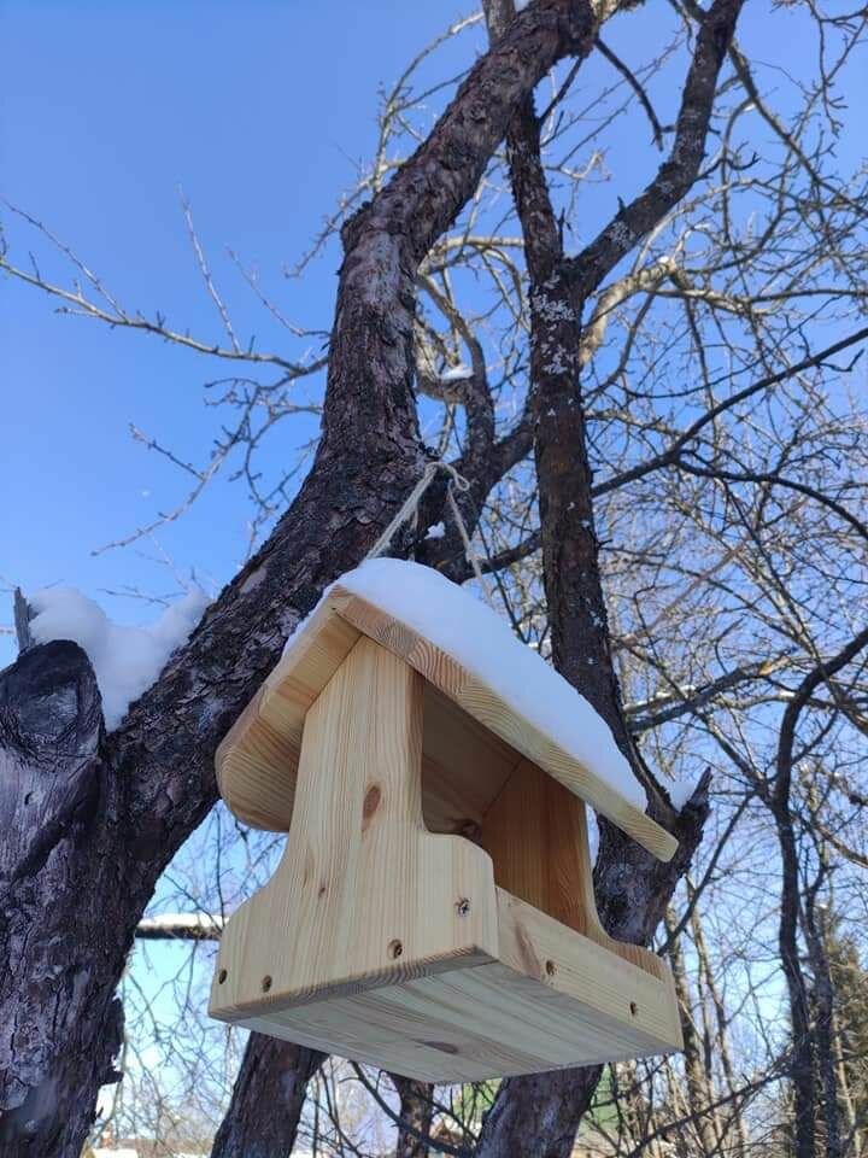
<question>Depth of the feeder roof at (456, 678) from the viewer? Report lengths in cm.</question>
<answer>73.4</answer>
